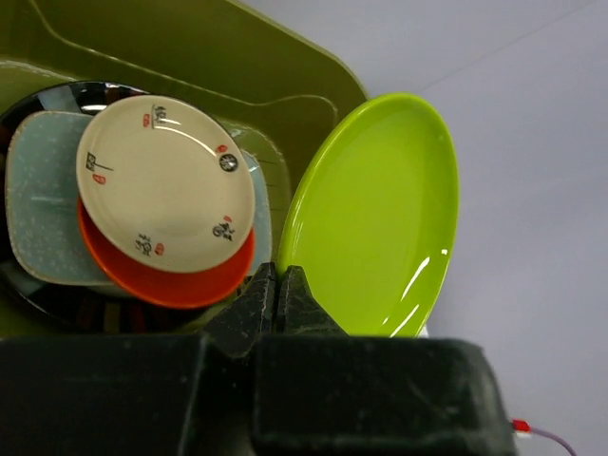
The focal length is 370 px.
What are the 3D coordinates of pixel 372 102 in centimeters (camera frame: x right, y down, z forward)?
(3.2, -5.4, 15.6)

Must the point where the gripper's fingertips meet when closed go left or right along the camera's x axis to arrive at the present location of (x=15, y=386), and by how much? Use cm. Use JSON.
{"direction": "left", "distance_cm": 1.9}

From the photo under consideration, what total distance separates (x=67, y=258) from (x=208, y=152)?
14.2 centimetres

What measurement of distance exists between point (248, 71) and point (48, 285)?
266 millimetres

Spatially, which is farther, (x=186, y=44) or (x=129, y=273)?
(x=186, y=44)

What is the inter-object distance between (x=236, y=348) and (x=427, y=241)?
19.7 cm

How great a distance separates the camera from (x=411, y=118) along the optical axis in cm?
18.9

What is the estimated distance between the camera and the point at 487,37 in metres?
0.586

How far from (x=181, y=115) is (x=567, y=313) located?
25.36 inches

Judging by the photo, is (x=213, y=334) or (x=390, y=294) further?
(x=390, y=294)

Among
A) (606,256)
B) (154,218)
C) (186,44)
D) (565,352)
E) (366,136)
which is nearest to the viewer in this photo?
(366,136)

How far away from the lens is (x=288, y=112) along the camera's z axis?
447mm

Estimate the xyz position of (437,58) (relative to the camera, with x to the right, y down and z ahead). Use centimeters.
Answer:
(23.6, -29.1, 62.1)

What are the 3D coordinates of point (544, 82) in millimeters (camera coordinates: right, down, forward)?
(395, -238, 587)

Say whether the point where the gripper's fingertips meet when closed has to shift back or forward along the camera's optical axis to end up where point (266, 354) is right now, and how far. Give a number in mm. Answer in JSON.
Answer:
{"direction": "back", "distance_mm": 111}

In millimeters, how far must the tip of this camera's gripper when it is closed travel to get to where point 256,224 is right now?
222

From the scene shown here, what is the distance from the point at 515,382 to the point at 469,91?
0.528m

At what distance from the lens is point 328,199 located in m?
0.171

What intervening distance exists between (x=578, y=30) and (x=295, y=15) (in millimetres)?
438

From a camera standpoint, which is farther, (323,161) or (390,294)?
(390,294)

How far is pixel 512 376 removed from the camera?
661 millimetres

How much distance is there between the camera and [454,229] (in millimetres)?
240

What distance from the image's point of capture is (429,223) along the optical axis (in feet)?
0.777

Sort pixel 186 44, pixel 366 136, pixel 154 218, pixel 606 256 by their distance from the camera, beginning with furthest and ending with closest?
pixel 606 256 → pixel 186 44 → pixel 154 218 → pixel 366 136

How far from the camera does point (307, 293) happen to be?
0.362 feet

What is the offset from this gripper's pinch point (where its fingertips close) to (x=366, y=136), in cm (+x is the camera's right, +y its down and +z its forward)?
(3.8, -6.2, 2.7)

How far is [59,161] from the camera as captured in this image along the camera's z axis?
279mm
